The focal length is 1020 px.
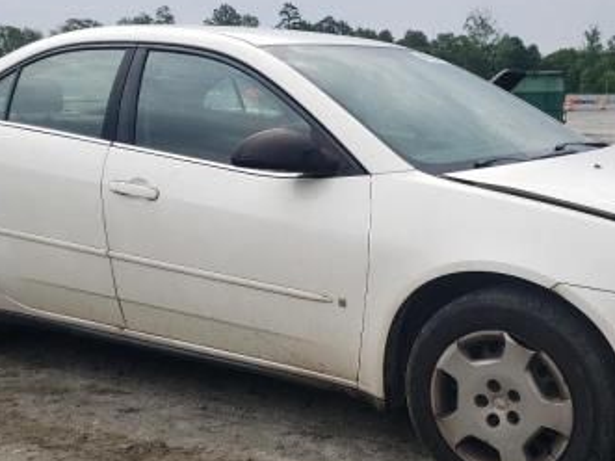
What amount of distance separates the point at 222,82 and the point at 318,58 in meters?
0.39

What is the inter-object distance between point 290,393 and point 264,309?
0.77 meters

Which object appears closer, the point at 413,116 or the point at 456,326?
the point at 456,326

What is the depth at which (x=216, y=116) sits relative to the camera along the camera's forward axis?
4.01 metres

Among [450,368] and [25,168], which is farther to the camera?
[25,168]

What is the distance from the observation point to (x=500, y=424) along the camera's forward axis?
3.26 meters

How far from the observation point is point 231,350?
3930 mm

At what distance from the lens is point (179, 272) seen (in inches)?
155

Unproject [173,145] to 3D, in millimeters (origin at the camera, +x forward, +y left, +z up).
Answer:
(4052, 516, 325)

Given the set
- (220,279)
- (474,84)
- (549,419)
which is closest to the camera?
(549,419)

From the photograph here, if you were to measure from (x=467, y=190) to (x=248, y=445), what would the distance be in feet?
4.25

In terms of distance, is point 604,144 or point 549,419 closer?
point 549,419

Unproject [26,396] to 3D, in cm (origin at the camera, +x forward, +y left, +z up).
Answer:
(444, 120, -71)

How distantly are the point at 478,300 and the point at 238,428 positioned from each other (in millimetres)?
1245

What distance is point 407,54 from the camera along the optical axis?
4.69 m

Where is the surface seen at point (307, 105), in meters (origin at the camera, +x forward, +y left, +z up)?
(3.76, 0.00, 0.45)

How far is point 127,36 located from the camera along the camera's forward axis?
4447 mm

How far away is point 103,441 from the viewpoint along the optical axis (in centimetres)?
390

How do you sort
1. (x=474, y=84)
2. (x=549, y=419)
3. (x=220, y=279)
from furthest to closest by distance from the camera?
(x=474, y=84)
(x=220, y=279)
(x=549, y=419)

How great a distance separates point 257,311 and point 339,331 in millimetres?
354

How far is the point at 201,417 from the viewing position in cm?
415

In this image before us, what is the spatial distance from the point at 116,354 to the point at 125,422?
1.00 meters

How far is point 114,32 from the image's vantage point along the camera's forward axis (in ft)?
14.8
